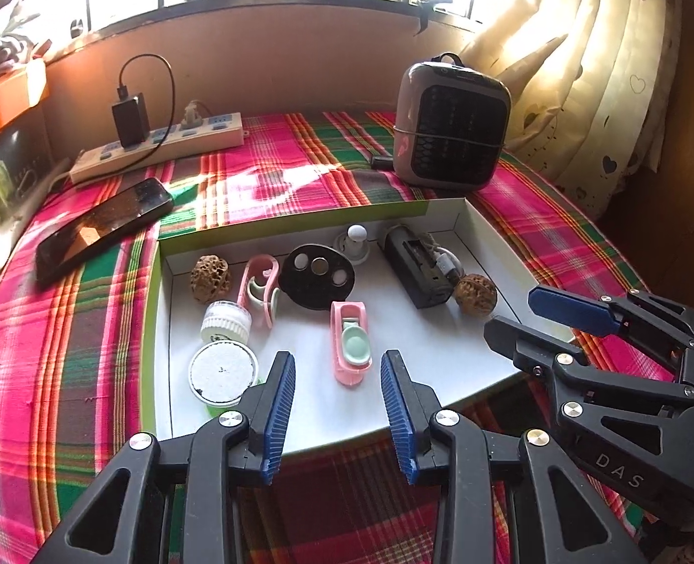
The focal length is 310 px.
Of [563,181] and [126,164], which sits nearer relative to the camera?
[126,164]

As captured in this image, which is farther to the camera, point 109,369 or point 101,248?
point 101,248

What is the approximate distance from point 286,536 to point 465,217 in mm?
256

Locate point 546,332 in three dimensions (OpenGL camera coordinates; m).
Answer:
(0.136, -0.034, -0.176)

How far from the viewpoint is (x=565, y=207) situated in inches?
13.65

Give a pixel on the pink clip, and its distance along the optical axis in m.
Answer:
(350, 341), 0.157 m

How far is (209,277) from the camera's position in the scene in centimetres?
17.1

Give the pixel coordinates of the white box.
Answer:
(481, 346)

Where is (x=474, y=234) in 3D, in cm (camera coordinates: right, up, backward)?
(10.5, 3.9, -23.6)

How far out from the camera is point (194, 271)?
0.561 feet

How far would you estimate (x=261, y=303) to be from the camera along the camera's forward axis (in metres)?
0.18

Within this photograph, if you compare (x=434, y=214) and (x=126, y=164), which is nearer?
(x=434, y=214)

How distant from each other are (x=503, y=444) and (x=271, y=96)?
54.7 centimetres

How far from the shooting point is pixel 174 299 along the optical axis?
18.7cm

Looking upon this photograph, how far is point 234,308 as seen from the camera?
0.526ft

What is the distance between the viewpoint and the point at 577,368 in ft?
0.29

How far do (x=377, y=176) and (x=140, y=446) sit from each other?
0.31 m

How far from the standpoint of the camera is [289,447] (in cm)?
13.7

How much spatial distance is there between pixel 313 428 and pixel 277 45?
0.53m
